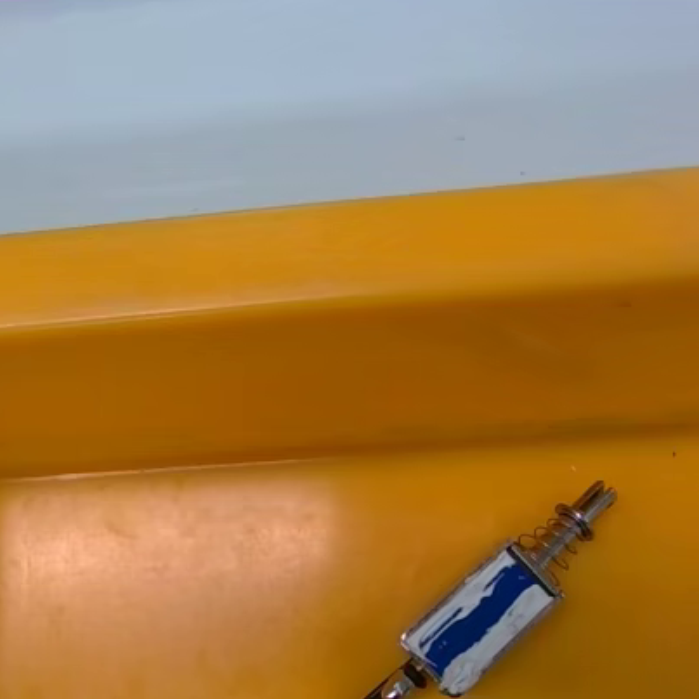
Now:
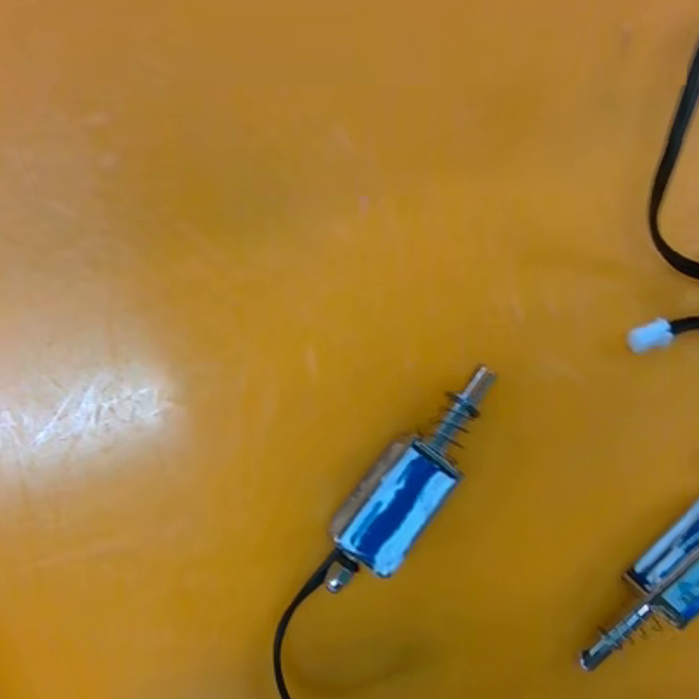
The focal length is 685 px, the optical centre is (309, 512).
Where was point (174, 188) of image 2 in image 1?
out of view
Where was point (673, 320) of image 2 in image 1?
out of view
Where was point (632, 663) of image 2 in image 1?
out of view
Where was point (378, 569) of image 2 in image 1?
moved
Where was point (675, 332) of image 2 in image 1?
out of view
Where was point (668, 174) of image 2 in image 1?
out of view
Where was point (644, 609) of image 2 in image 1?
out of view
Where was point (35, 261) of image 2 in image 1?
out of view
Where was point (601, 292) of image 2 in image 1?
out of view
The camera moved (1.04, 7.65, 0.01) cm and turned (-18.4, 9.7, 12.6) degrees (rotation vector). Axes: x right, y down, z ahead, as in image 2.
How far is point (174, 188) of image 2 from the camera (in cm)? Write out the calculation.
In image 1: out of view, so can't triangulate
Estimated depth ≈ 15.1 cm
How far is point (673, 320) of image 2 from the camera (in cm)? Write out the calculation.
In image 1: out of view, so can't triangulate
Estimated depth ≈ 16.5 cm
